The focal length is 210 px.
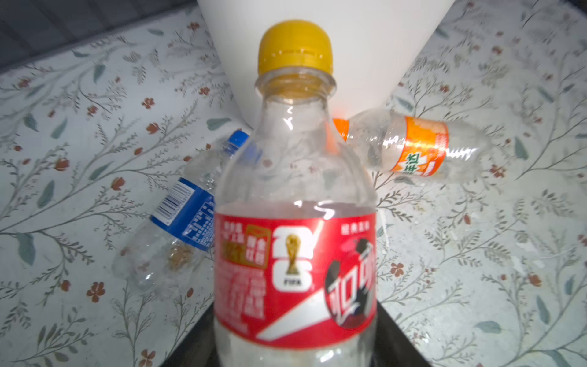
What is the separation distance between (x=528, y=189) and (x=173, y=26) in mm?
535

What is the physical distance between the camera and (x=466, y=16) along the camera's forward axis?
1.148ft

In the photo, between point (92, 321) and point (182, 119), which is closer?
point (92, 321)

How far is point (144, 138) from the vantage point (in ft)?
0.842

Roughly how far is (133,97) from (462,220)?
1.425 ft

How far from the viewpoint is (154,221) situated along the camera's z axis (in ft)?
0.548

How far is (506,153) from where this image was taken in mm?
263

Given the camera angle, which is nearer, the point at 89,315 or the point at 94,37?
the point at 89,315

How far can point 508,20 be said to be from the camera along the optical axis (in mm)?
349

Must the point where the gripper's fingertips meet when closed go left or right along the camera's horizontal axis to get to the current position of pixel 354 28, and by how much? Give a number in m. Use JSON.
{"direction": "right", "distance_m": 0.042}

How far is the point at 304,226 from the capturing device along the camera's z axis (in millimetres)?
53

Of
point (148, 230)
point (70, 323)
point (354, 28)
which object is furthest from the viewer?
point (70, 323)

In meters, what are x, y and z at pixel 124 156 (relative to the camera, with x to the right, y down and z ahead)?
(-0.205, -0.031, 0.248)

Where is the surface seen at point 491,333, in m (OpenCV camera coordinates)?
(0.189, 0.134, 0.197)

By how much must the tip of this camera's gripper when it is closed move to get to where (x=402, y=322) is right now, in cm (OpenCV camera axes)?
(10.5, 7.4, 10.4)

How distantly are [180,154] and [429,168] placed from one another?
0.279 meters

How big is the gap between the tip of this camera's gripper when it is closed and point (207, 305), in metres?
0.146

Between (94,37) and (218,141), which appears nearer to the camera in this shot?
(218,141)

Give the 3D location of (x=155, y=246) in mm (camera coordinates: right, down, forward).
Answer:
(-108, 46, 160)

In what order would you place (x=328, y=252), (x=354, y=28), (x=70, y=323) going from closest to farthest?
(x=328, y=252)
(x=354, y=28)
(x=70, y=323)

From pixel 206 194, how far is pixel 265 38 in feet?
0.440

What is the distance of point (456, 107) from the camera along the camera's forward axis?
0.286 metres

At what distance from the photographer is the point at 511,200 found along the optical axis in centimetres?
24.2

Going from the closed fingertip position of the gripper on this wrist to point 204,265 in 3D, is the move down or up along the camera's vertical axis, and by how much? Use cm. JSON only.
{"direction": "down", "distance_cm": 2.7}

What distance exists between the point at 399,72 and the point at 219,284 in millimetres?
219

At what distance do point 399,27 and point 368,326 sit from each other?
17.8 cm

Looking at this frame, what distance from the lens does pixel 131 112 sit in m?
0.268
